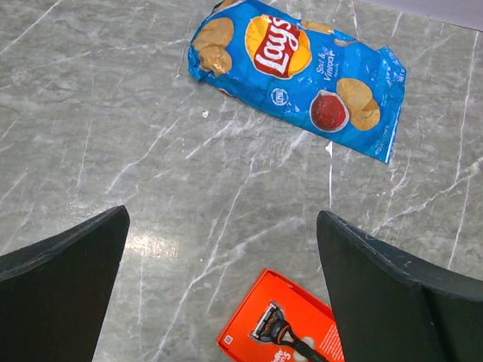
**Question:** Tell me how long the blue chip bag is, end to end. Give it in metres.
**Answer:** 0.300 meters

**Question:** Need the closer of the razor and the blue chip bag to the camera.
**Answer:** The razor

